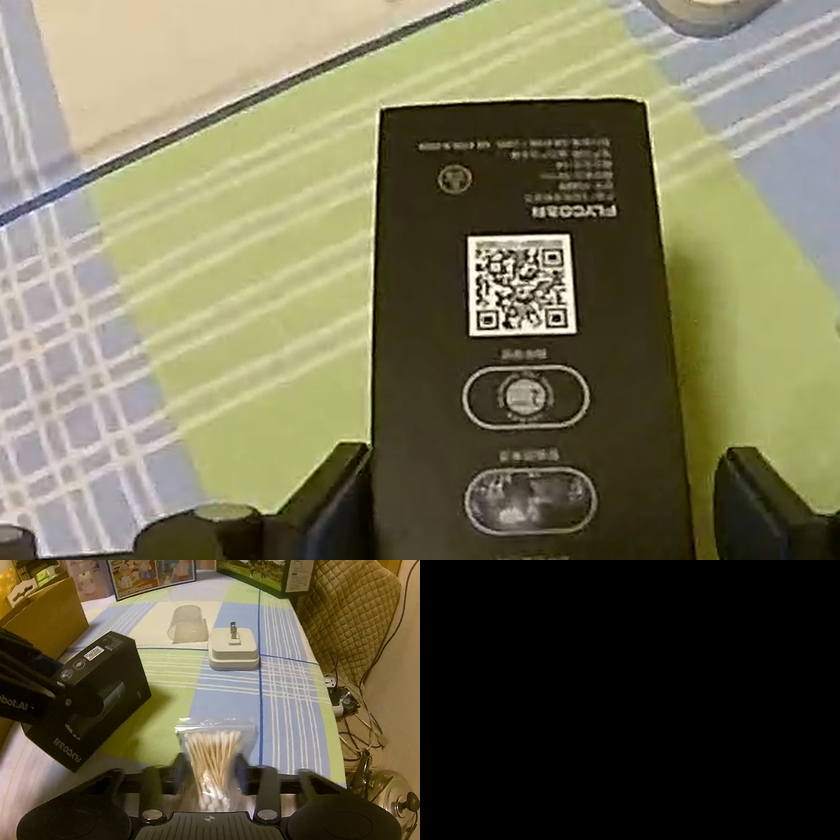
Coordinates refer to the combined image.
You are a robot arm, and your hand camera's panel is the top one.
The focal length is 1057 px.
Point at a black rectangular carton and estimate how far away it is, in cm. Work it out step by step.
Location: (534, 420)
Endpoints: (373, 435), (681, 424)
Span in pixels = √((681 - 373)² + (435 - 424)²) = 308 px
Real span ≈ 4.2 cm
Distance from the camera = focal length · real span / span in pixels = 1057 · 4.2 / 308 = 14.4 cm
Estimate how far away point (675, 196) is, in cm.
25.5
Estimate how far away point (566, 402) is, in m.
0.14
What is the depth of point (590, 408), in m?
0.14
